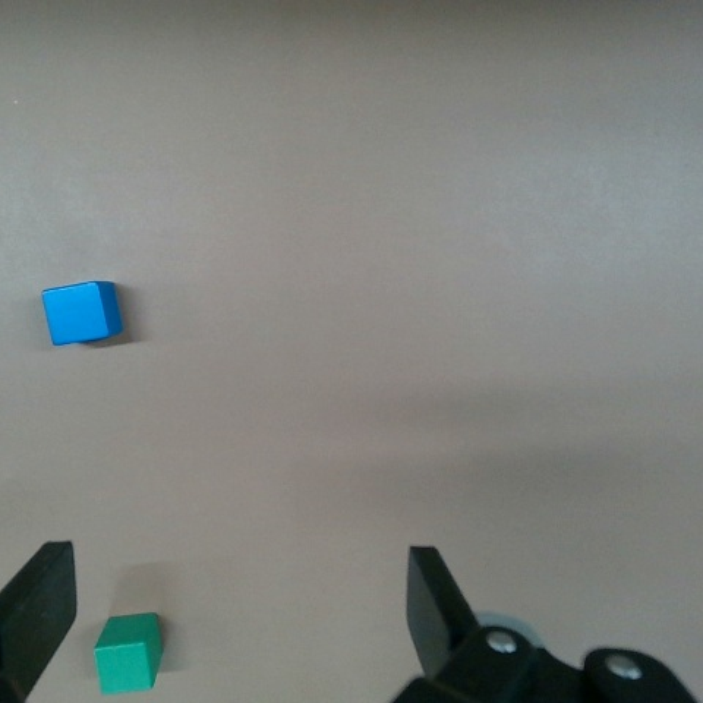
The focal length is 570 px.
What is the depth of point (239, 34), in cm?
50.7
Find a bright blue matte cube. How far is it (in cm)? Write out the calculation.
Location: (81, 311)
Edges: (47, 319), (118, 305)
Size in pixels = sqrt((118 - 47)^2 + (319 - 305)^2) = 72 px
Physical size ≈ 6.1 cm
Distance = focal length * physical size / size in pixels = 570 * 6.1 / 72 = 48.3 cm
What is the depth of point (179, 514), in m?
0.557
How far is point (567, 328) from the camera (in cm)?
54.8
